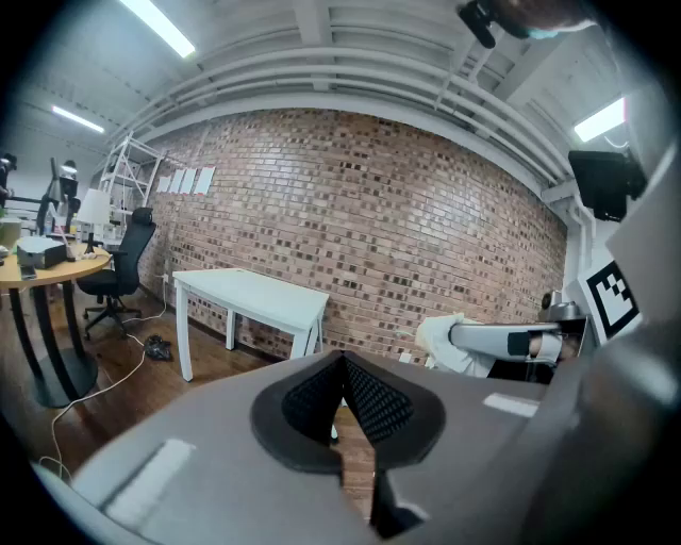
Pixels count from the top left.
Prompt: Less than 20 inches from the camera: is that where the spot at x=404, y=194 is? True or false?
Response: False

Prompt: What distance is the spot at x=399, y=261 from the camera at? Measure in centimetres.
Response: About 115.6 centimetres

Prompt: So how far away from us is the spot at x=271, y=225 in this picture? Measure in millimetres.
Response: About 1203 millimetres

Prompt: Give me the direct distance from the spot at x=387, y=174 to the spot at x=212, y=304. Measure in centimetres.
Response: About 193.0 centimetres

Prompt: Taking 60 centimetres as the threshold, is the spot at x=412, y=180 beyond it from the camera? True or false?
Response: True

